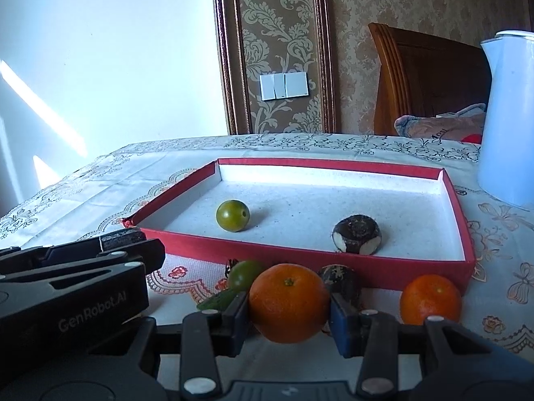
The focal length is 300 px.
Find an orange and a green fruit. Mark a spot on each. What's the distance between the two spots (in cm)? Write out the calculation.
Orange: at (287, 297), depth ≈ 12.5 cm
Green fruit: at (233, 214), depth ≈ 29.7 cm
Difference in the image plane ≈ 6.8 cm
Depth difference = 29.7 - 12.5 = 17.2 cm
Distance = sqrt(difference in the image plane^2 + depth difference^2) = sqrt(6.8^2 + 17.2^2) = 18.5 cm
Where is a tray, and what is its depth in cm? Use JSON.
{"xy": [296, 199], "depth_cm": 36.4}
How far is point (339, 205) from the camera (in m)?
0.342
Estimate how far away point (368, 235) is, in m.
0.244
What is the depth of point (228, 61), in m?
0.856
